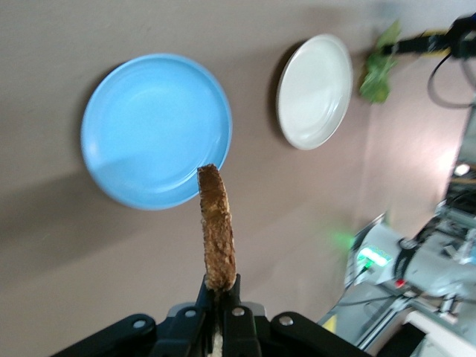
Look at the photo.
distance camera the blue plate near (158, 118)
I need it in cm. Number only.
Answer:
37.5
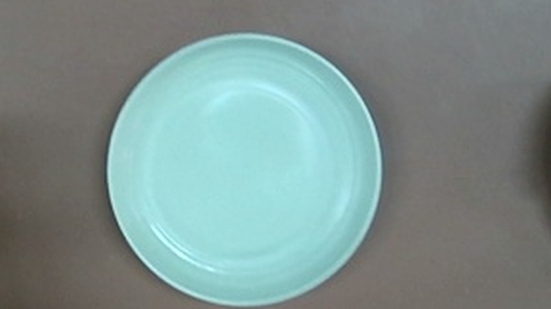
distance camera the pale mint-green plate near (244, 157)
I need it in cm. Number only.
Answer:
55.6
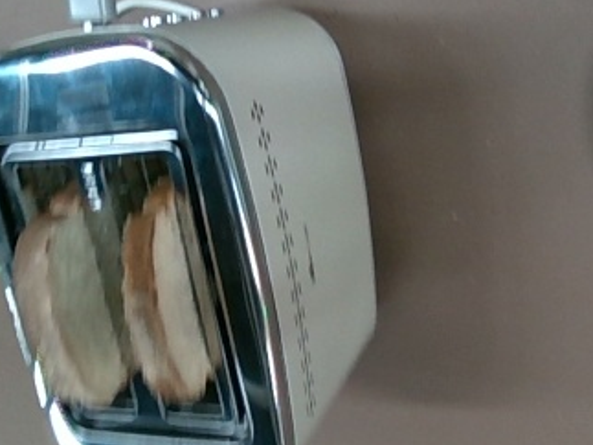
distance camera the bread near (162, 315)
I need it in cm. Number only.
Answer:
30.9
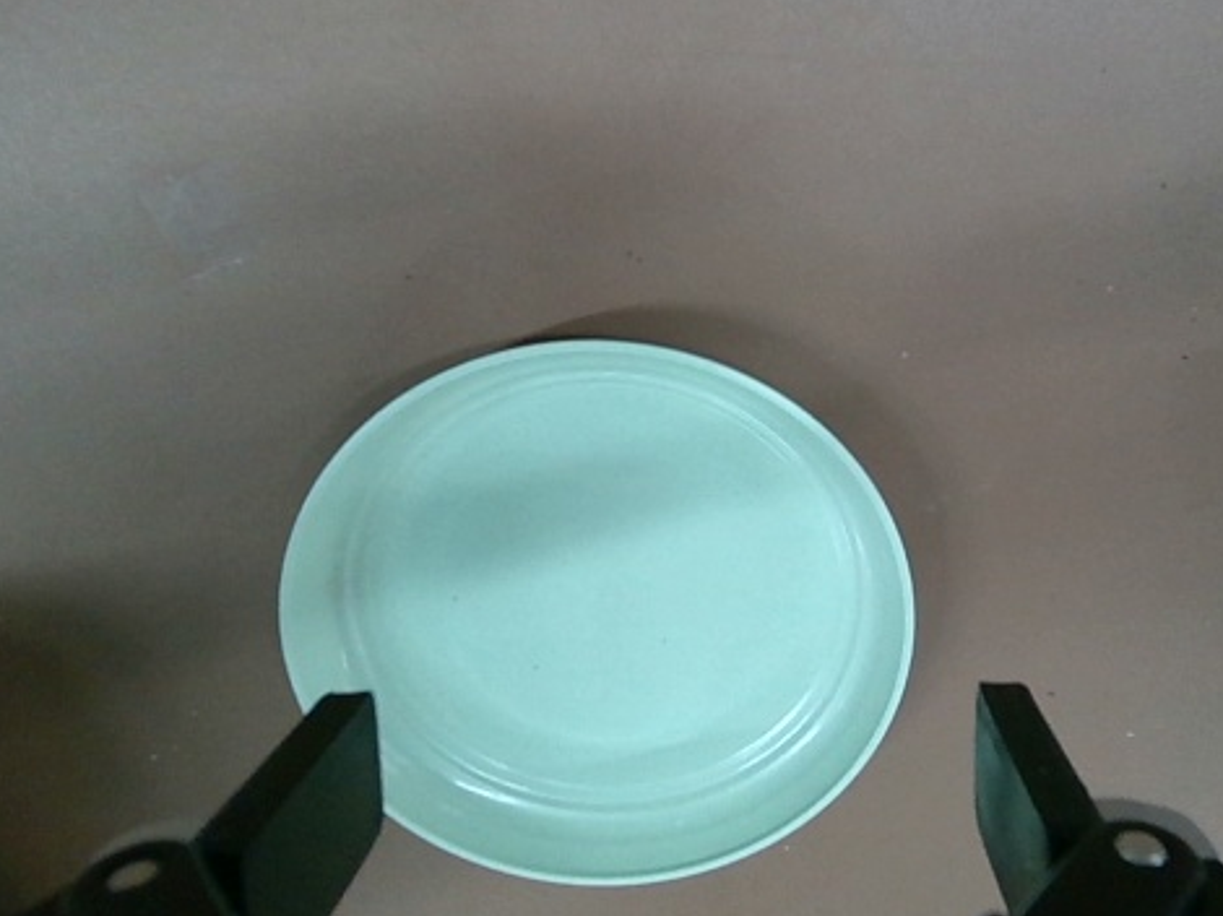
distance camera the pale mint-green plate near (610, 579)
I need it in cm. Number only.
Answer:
33.6
